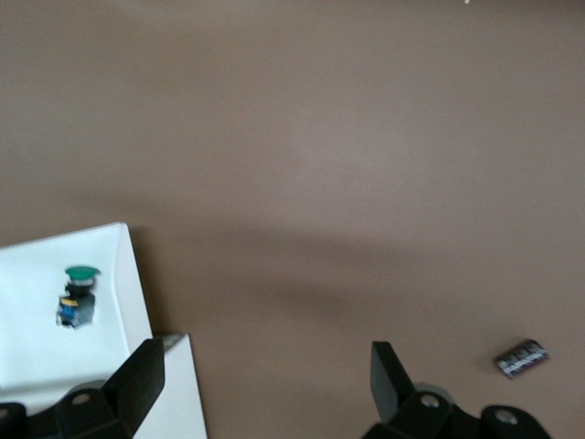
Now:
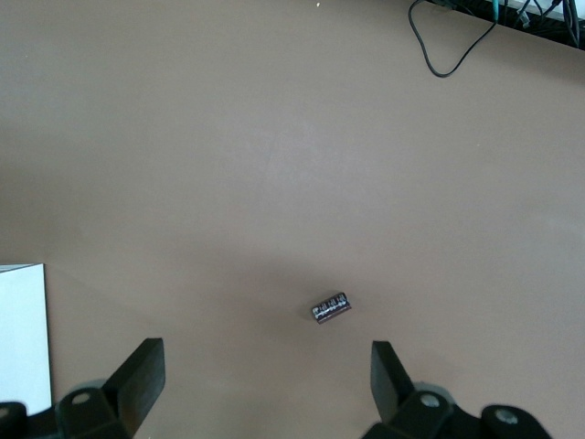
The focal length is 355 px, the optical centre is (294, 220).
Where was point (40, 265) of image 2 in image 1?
[186, 334]
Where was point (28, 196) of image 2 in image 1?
[164, 262]
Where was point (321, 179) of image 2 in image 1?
[492, 209]
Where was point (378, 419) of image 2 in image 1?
on the gripper
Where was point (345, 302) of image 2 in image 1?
[542, 353]
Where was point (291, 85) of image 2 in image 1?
[444, 103]
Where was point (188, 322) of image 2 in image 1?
[349, 384]
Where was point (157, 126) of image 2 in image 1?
[292, 171]
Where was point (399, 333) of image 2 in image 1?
out of view
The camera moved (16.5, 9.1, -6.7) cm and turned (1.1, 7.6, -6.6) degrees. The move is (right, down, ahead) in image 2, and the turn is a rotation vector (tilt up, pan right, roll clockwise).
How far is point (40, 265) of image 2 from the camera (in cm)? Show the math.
Same point in image 1: (186, 334)
Lens distortion: small
Corrected for the turn = (186, 334) rotated by (-1.1, -7.6, 6.6) degrees = (117, 331)
Shift in x = 117 − 40 = 77 px
Pixels from centre = 117 − 294 = -177 px
Depth = (focal length × move right − pixels from centre × move ahead) / shift = (355 × 16.5 − (-177) × (-6.7)) / 77 = (5857.5 − 1185.9) / 77 = 4671.6 / 77 = 60.7 cm
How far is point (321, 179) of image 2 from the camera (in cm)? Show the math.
Same point in image 1: (492, 209)
Lens distortion: small
Corrected for the turn = (492, 209) rotated by (-1.1, -7.6, 6.6) degrees = (434, 235)
Shift in x = 434 − 321 = 113 px
Pixels from centre = 434 − 294 = 140 px
Depth = (focal length × move right − pixels from centre × move ahead) / shift = (355 × 16.5 − 140 × (-6.7)) / 113 = (5857.5 − (-938)) / 113 = 6795.5 / 113 = 60.1 cm
